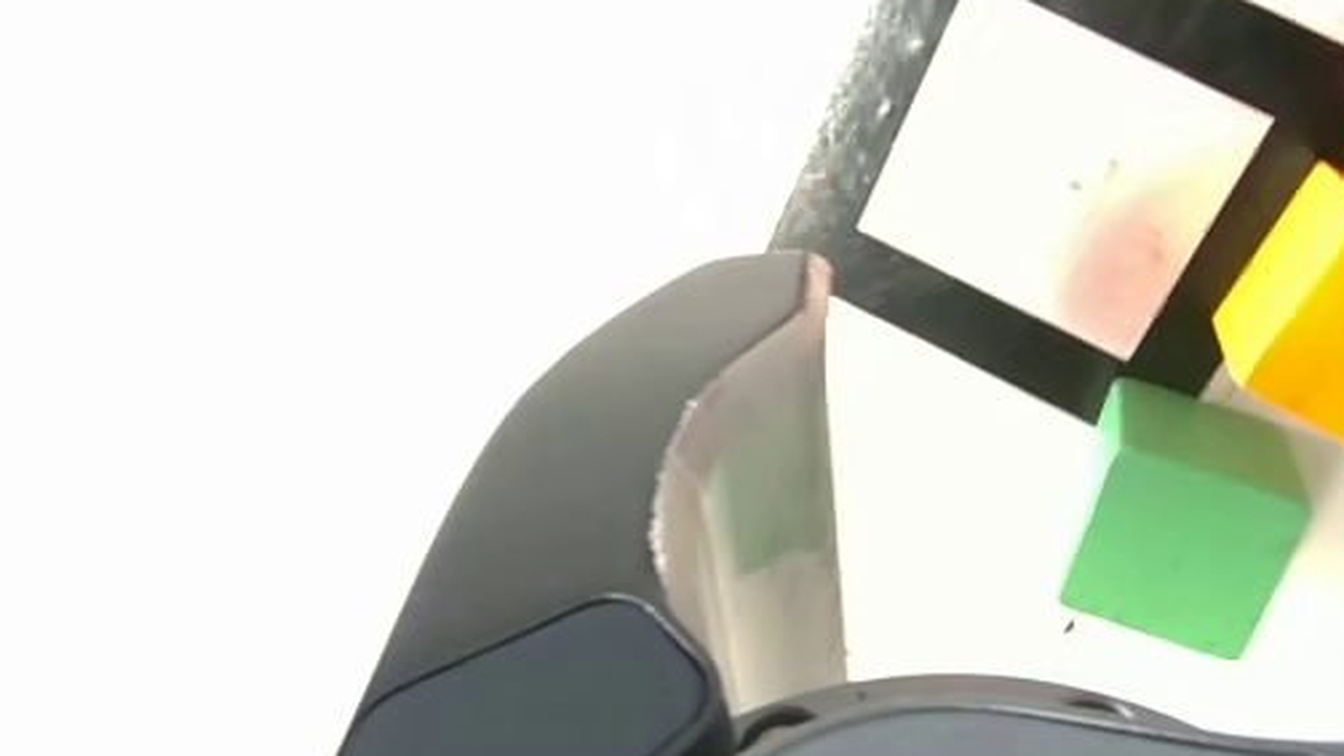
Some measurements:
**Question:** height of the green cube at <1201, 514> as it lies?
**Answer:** 4.0 cm.

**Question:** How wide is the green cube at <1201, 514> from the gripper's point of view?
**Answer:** 3.8 cm.

